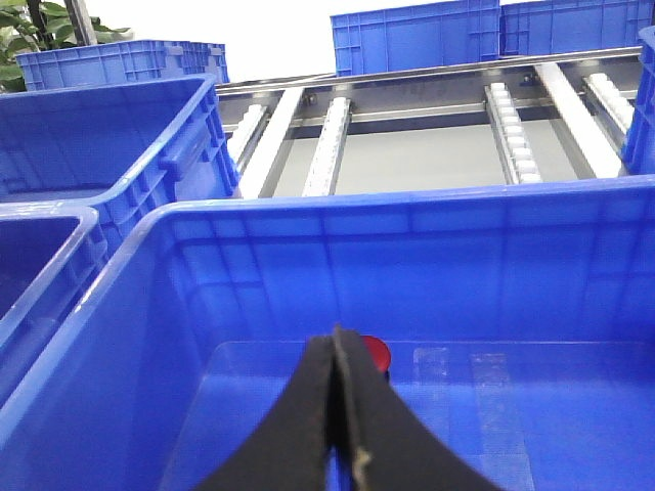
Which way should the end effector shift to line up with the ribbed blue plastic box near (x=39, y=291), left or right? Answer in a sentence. With respect to the fingers, the ribbed blue plastic box near (x=39, y=291) is located on the left.
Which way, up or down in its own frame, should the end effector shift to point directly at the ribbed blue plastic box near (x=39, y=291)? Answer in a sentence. To aim directly at the ribbed blue plastic box near (x=39, y=291), the end effector must shift, in its own frame, down.
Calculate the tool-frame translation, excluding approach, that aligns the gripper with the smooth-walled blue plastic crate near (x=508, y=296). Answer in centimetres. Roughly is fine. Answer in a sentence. The sideways and vertical offset from the gripper's axis to the smooth-walled blue plastic crate near (x=508, y=296) is 15 centimetres right and 12 centimetres down.
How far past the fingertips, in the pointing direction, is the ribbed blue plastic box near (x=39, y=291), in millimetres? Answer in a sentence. The ribbed blue plastic box near (x=39, y=291) lies ahead of the gripper tips, along the gripper axis, by 191 millimetres.
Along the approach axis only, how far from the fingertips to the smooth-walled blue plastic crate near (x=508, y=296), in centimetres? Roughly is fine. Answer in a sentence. Moving straight along its axis, the tool tip reaches the level of the smooth-walled blue plastic crate near (x=508, y=296) after 27 centimetres.
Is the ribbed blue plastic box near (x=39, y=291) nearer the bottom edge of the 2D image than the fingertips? No.
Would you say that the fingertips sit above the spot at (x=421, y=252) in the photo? No.
